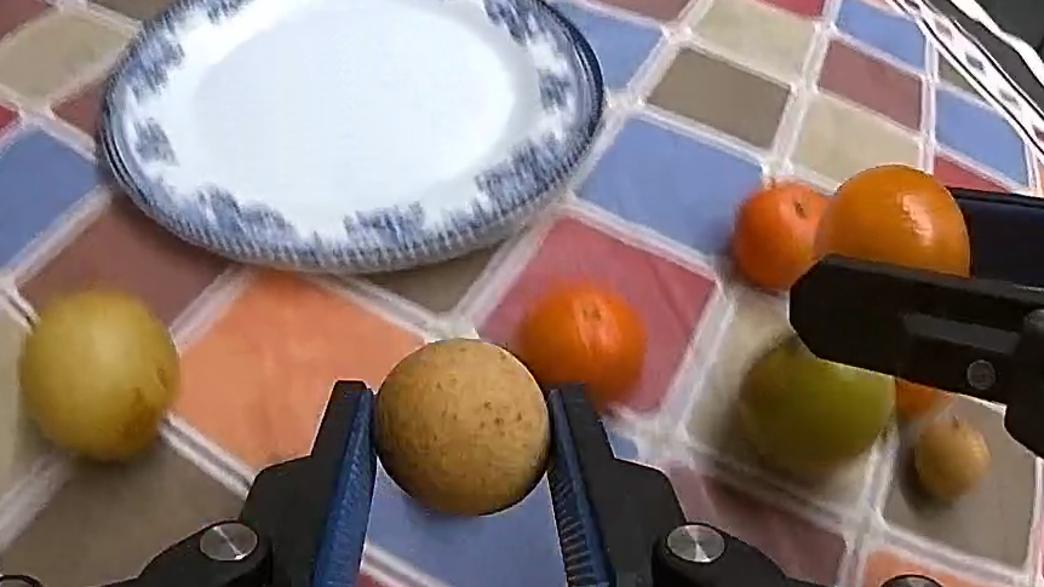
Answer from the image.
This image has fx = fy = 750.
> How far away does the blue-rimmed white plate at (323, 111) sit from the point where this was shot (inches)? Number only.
12.2
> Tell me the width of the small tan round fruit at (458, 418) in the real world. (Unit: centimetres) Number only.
2.6
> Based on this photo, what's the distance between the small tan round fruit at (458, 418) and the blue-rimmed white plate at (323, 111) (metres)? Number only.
0.226
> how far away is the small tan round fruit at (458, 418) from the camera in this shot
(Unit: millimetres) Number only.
105
